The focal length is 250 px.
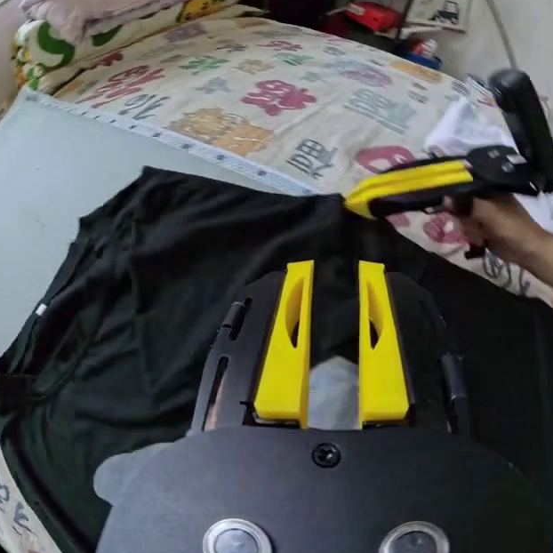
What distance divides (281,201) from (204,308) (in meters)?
0.157

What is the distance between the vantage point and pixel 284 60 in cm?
58.0

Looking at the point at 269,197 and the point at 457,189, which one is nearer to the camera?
the point at 457,189

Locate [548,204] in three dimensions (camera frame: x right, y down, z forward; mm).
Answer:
(634, -167, 337)

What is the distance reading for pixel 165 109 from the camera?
436mm

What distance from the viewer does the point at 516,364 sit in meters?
0.219

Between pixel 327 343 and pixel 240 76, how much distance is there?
2.109 feet

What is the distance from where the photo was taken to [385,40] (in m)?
1.180

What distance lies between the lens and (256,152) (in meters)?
0.387

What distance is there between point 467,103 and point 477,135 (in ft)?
0.534

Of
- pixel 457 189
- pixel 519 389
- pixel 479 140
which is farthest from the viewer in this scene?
pixel 479 140

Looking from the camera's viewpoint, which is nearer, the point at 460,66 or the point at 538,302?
the point at 538,302

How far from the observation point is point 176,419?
209 millimetres

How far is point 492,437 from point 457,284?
0.208 meters

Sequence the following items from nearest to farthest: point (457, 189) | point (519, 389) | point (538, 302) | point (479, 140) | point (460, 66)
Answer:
point (457, 189) → point (519, 389) → point (538, 302) → point (479, 140) → point (460, 66)

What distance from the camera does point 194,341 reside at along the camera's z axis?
24.0cm

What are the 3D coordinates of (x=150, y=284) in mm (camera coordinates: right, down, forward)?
(-138, 10, 261)

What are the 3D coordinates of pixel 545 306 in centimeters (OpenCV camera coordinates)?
(44.7, 6.3, 25.7)

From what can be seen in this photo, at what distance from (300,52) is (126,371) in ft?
3.082

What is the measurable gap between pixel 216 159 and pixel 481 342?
1.513ft

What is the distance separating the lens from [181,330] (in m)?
0.246

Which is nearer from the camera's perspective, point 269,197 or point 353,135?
point 269,197

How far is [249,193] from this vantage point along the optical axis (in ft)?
1.020
